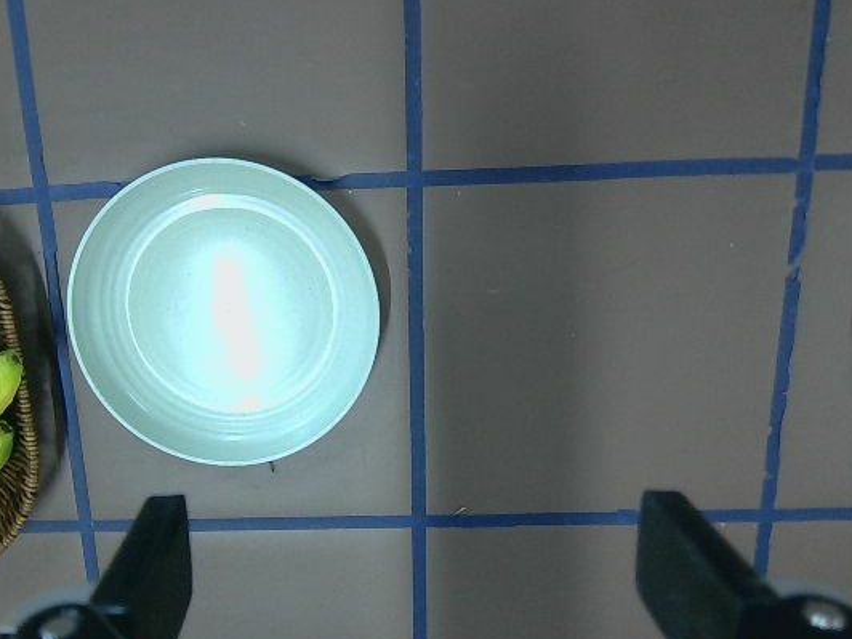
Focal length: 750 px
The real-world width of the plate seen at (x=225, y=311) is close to 194 millimeters.
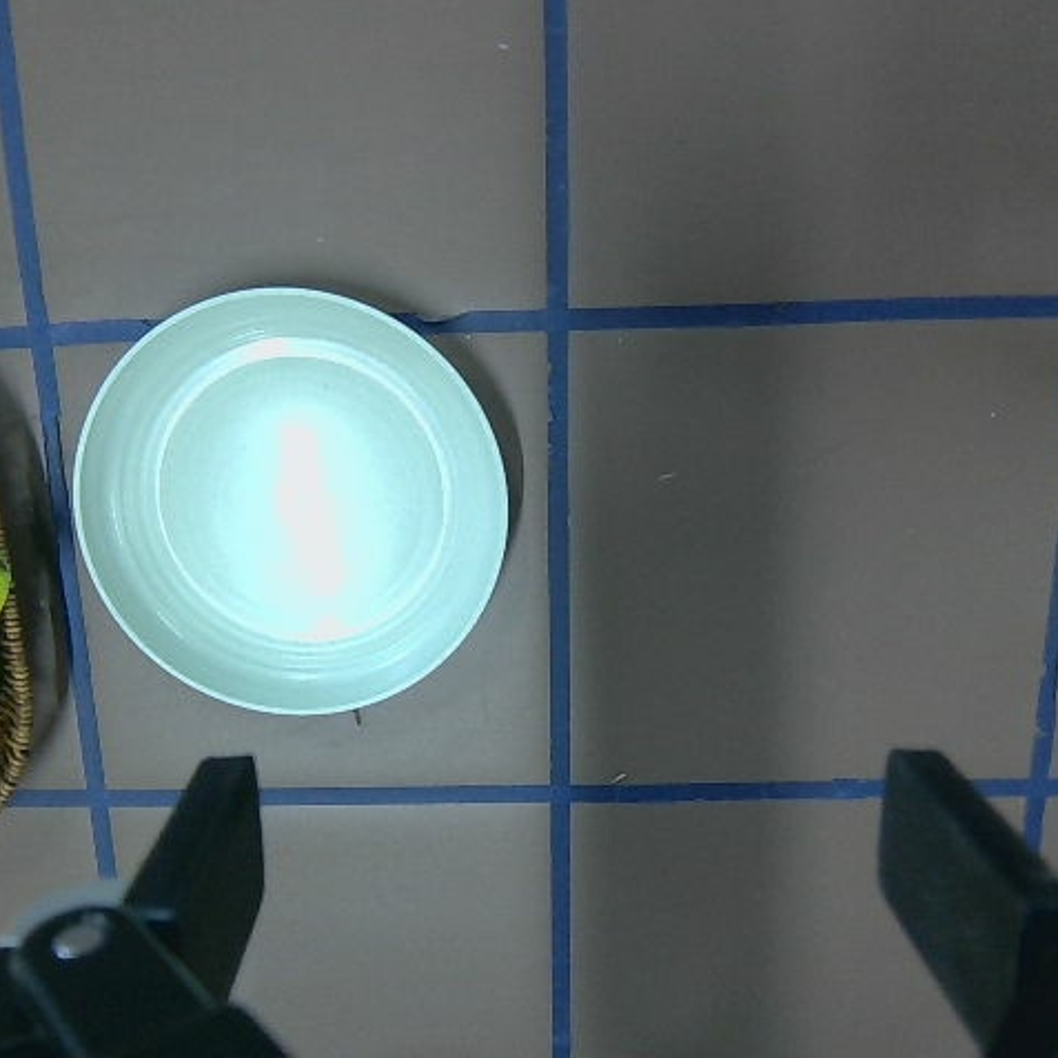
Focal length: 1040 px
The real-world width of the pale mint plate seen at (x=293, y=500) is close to 195 millimeters.
